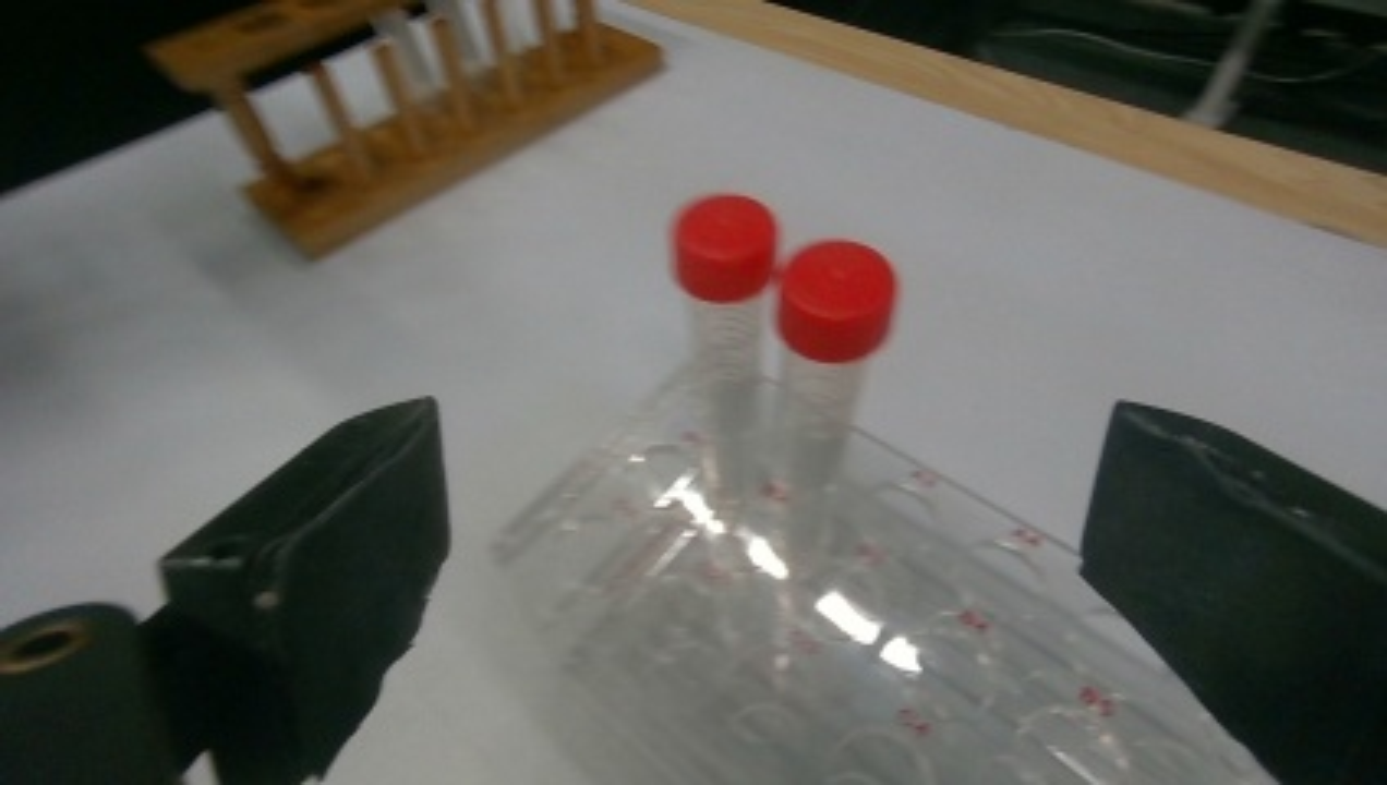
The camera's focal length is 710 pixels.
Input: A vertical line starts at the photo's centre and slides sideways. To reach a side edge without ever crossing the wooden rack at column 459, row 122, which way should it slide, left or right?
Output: Right
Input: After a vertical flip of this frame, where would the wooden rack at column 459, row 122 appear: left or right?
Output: Left
